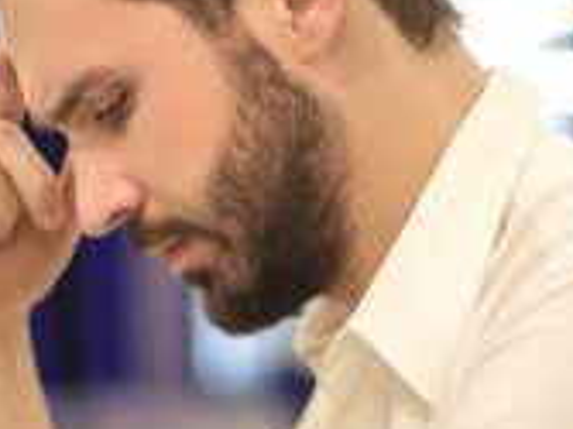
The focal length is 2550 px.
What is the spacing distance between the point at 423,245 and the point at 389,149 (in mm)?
132

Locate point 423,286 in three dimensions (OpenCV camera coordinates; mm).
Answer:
(74, 39, 1381)

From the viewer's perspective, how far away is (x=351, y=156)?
1516 millimetres

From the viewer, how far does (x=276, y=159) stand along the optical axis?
59.0 inches

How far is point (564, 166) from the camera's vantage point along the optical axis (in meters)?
1.37

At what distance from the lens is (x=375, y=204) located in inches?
60.0

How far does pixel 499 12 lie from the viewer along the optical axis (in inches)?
313

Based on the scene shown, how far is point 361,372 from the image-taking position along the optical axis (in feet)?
4.89

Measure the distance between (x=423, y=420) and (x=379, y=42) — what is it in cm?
25

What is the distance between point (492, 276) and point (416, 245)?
7cm

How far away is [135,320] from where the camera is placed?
36.5 feet

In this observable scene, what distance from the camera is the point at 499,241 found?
1.36 metres

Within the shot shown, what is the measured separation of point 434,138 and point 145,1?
191mm

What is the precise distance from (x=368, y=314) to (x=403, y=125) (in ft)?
0.54

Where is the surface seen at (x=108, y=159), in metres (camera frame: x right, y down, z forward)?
(-0.11, -0.03, 1.52)

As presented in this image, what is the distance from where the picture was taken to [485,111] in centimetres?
146

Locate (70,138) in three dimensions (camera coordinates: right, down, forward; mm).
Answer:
(-131, -46, 1538)
